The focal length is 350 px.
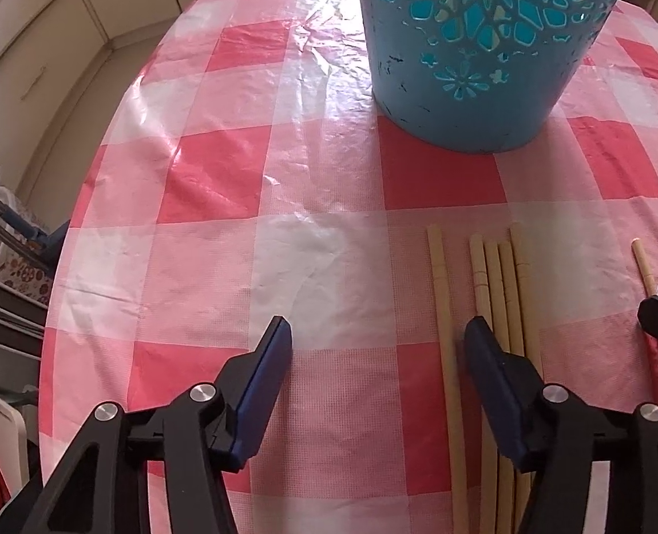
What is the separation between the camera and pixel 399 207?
0.476 feet

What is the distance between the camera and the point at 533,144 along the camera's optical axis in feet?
0.49

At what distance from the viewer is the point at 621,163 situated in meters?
0.14

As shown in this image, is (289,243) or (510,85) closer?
(510,85)

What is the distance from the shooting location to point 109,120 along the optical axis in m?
0.87

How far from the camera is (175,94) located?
0.632 feet

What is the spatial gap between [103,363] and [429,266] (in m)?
0.15

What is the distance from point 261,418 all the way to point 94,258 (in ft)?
0.43

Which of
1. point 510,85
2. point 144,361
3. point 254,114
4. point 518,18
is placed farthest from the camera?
point 254,114

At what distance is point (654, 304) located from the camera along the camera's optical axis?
0.311ft

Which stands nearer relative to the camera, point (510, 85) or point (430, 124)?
point (510, 85)

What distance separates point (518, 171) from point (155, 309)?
0.578 feet

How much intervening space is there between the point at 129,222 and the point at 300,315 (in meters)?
0.10

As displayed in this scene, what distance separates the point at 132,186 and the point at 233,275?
8.7cm

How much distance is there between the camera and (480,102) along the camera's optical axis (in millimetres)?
119

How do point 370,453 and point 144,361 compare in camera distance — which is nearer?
point 370,453

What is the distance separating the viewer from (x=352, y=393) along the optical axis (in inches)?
4.71

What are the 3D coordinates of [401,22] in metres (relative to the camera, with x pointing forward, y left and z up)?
(0.102, -0.024, 0.087)

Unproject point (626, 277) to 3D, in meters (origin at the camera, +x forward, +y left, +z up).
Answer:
(0.116, -0.131, -0.008)

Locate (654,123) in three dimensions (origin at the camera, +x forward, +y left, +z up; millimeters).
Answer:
(142, -211, 90)

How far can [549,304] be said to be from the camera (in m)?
0.12

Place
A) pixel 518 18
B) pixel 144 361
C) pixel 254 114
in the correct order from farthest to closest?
pixel 254 114
pixel 144 361
pixel 518 18

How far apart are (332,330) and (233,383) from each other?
51 mm
